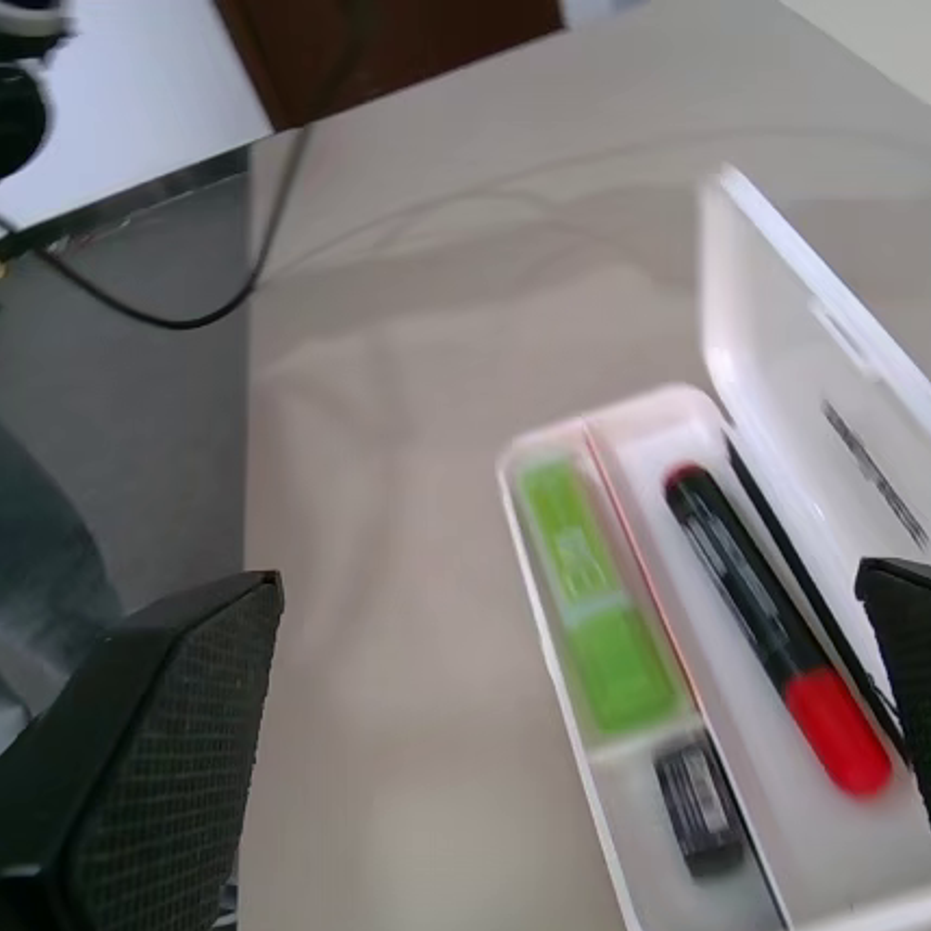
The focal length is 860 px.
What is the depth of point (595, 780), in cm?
25.8
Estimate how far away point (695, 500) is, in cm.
29.4
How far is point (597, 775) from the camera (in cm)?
25.8
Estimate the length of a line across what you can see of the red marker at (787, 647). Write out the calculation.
Actual span ≈ 12.4 cm
Endpoints: (681, 470), (875, 794)
Span in the image = sqrt((875 - 681)^2 + (794 - 470)^2) = 378 px
